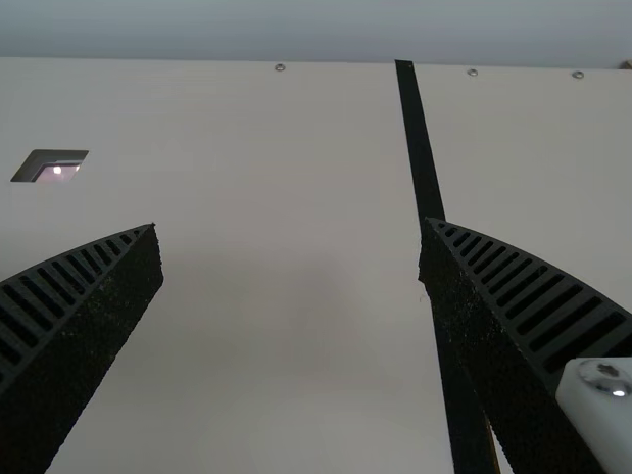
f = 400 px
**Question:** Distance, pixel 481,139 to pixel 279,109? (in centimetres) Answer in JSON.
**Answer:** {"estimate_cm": 23.4}

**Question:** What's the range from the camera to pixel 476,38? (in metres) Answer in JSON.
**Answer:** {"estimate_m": 0.571}

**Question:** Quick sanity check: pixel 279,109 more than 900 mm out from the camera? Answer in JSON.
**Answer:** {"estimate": false}

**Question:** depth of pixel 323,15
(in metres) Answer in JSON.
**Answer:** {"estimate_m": 0.552}

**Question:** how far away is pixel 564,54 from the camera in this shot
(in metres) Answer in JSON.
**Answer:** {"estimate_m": 0.586}

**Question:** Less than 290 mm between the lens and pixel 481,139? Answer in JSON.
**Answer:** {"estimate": false}

